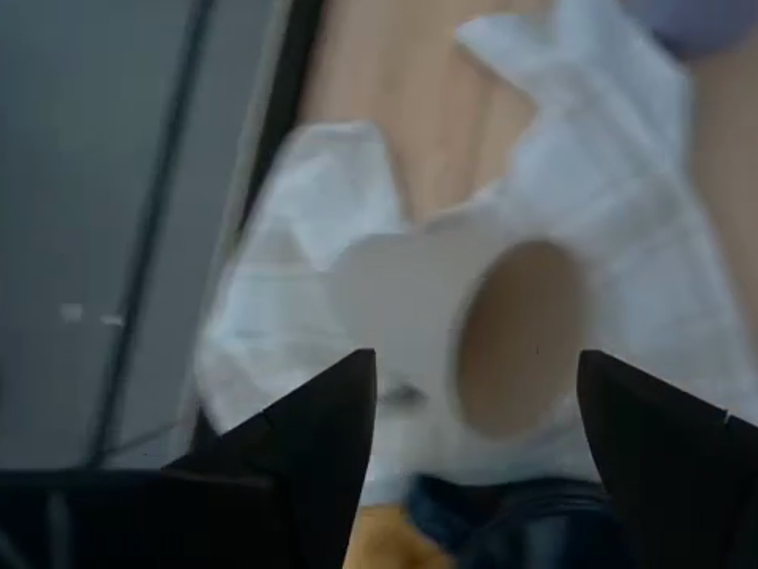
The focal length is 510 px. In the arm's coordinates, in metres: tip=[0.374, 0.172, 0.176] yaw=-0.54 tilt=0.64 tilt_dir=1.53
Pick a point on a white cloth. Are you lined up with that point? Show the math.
White cloth: pixel (592, 190)
Going straight down, the gripper lands at: (560, 386)
Error right in the image ≈ 0.019 m
Error up in the image ≈ 0.083 m
Image right, in the arm's axes = (cos(yaw), sin(yaw)) = (cos(-0.54), sin(-0.54)) = (0.858, -0.514)
Image up, in the arm's axes = (-sin(yaw), cos(yaw)) = (0.514, 0.858)
Move = error right * image right + error up * image up = 0.019 * (0.858, -0.514) + 0.083 * (0.514, 0.858) = (0.059, 0.061) m
Target = tip + move = (0.374, 0.172) + (0.059, 0.061) = (0.433, 0.233) m
Distance to move = sqrt(0.059^2 + 0.061^2) = 0.085 m
Lined up (within 0.02 m)? 0.085 >= 0.02, so no
